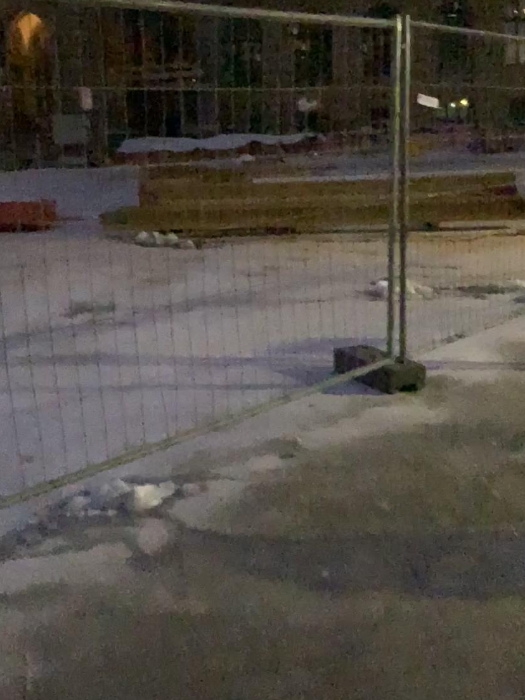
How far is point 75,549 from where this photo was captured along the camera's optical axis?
11.8 feet

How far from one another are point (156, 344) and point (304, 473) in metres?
0.83

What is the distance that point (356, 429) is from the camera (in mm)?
4747

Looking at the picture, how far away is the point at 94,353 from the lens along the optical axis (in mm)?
3999

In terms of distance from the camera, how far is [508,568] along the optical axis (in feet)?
11.1

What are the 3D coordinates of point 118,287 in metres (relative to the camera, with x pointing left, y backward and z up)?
(0.58, -4.04, 0.25)

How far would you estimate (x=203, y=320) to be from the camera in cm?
442

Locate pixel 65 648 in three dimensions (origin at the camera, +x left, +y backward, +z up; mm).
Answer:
(575, -2929, -873)

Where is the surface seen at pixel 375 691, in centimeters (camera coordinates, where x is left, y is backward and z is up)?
(-30, -267, -91)

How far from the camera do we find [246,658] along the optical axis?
9.35 feet

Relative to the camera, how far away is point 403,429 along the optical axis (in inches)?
187

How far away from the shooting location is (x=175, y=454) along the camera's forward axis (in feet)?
14.7

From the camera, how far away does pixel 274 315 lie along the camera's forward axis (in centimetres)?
470
